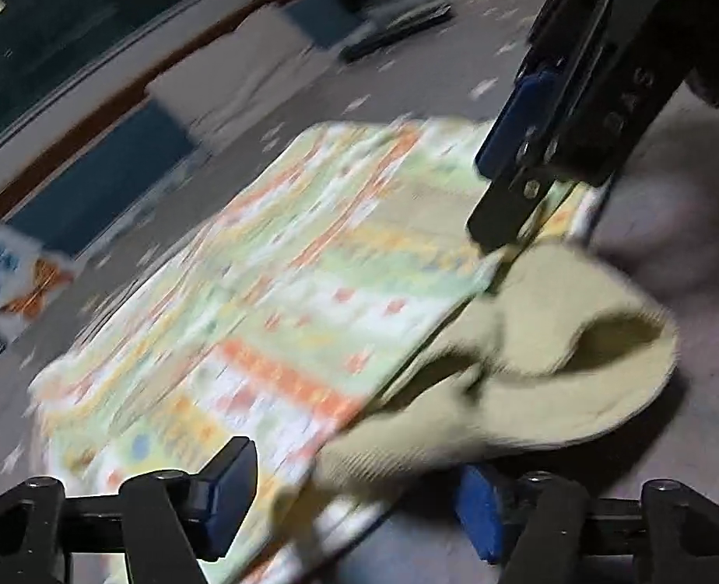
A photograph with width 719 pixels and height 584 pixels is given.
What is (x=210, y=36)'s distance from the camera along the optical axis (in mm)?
2472

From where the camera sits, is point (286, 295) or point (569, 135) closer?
point (569, 135)

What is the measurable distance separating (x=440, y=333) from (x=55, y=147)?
7.099 ft

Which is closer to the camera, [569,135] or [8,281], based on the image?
[569,135]

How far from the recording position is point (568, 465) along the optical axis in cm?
15.2

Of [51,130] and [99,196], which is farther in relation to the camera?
[51,130]

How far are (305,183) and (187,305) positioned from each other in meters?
0.136

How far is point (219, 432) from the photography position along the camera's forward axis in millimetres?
230

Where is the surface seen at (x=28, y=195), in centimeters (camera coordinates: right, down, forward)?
(-124.4, -37.3, 190.7)

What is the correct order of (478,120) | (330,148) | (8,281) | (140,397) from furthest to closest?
(8,281)
(330,148)
(478,120)
(140,397)

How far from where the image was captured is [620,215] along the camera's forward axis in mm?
228

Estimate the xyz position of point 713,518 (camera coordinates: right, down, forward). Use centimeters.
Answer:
(5.8, 3.6, 7.6)

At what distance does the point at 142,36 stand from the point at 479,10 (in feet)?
7.734

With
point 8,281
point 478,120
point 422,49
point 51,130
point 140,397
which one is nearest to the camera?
point 140,397

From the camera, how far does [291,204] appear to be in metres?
0.425

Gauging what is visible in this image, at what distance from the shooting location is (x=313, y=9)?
216.0cm

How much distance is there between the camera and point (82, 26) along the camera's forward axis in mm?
2425

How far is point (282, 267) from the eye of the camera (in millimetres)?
353

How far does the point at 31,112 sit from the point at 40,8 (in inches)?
23.07

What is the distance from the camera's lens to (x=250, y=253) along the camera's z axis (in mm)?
394

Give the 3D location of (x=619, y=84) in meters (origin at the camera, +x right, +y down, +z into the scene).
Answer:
(0.070, -0.056, 0.138)

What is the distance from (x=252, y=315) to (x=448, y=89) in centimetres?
28.1

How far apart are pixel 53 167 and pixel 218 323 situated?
79.55 inches
